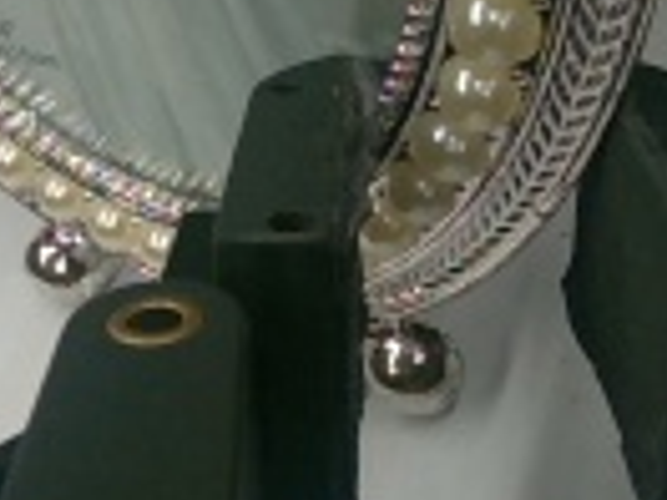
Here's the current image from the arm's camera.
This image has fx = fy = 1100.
the spot at <88, 179> z distance from camera = 6 inches
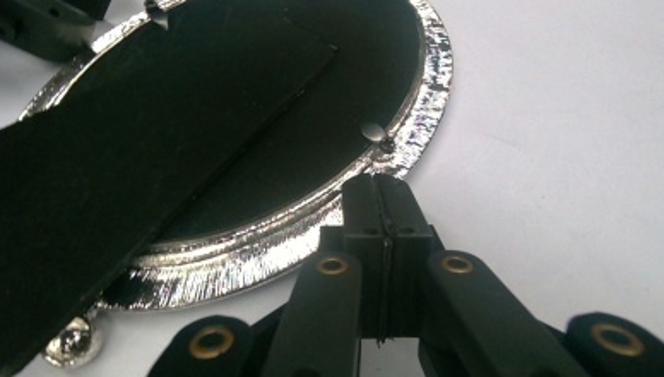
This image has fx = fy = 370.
the black easel stand at <130, 163> z distance from camera = 4 inches
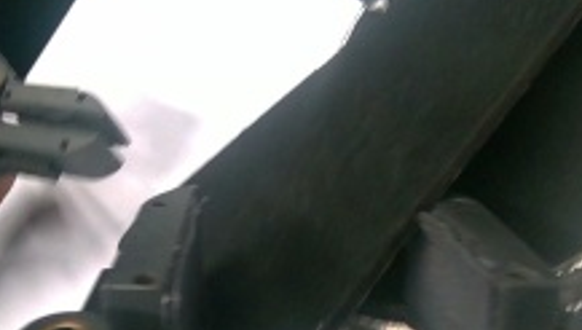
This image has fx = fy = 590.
the purse at <387, 103> z distance from camera = 4 inches
